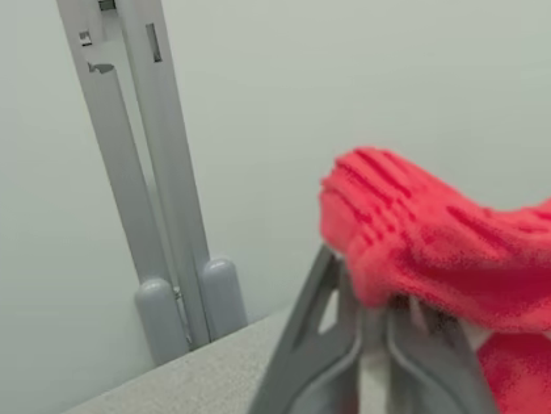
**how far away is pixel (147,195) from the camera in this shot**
Its depth is about 667 mm.

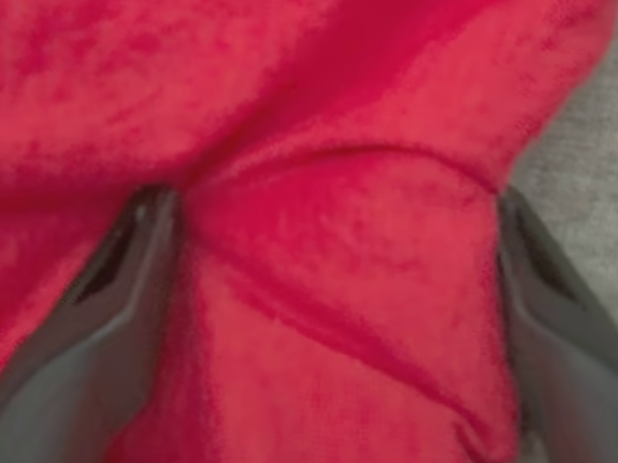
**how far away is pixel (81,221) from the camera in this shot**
Its depth is about 96 mm.

